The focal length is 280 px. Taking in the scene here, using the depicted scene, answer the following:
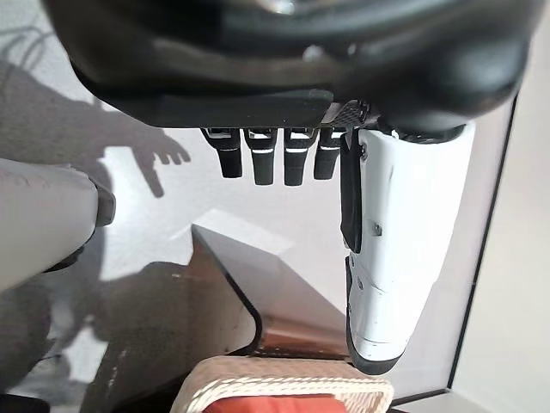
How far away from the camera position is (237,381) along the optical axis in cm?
26.8

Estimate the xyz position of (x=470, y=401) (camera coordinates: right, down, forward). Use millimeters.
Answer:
(846, 889, 1241)

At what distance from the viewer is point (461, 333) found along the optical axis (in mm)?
1363

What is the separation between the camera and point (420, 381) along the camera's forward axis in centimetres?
123.4

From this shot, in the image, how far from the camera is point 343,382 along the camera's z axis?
0.331m

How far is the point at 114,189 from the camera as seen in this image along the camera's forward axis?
547 millimetres

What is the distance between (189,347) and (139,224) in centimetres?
32.1

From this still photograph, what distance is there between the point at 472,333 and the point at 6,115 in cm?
178.2

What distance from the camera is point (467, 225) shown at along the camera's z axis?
1.330 meters

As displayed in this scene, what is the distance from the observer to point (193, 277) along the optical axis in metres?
0.655

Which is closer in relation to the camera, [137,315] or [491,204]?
[137,315]

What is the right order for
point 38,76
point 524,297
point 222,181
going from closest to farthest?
point 38,76 < point 222,181 < point 524,297

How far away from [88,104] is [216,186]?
11.33 inches

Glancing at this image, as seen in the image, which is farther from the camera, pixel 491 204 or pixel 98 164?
pixel 491 204

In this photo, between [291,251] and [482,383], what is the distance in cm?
115.7

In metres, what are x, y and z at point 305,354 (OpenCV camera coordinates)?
(0.032, 0.207, 0.380)

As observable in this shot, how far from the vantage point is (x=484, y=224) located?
141.5 cm

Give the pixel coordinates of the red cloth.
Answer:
[275, 404]
